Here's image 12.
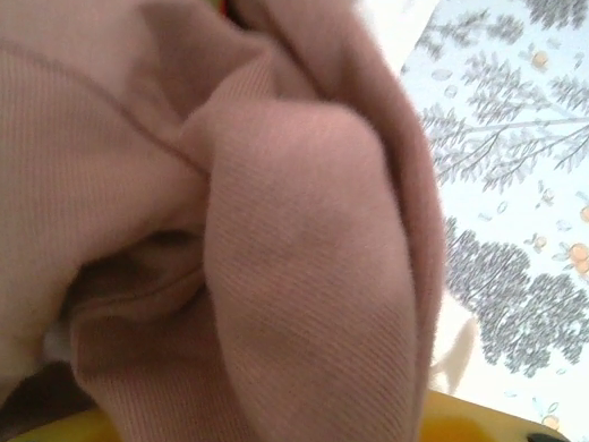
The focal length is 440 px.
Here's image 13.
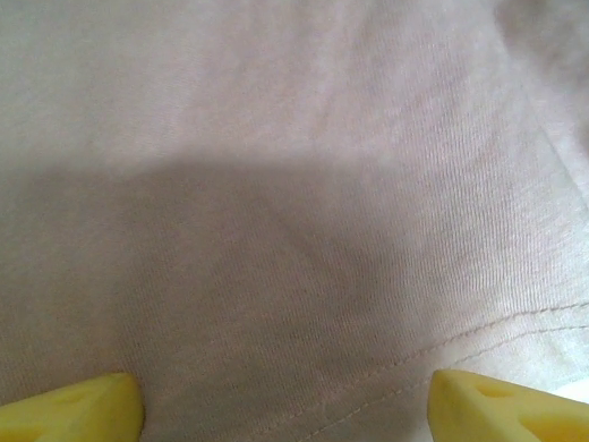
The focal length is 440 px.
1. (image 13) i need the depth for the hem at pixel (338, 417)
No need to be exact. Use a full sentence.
The hem at pixel (338, 417) is at a depth of 4 inches.
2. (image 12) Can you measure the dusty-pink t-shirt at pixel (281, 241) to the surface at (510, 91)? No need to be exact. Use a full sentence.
The real-world distance between the dusty-pink t-shirt at pixel (281, 241) and the surface at (510, 91) is approximately 10 inches.
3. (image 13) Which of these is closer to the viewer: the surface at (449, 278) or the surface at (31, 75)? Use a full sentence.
The surface at (449, 278) and the surface at (31, 75) differ in depth, and the closer of them is the surface at (31, 75).
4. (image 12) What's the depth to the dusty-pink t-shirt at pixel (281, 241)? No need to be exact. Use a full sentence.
Looking through the camera, the dusty-pink t-shirt at pixel (281, 241) is about 2 inches away.
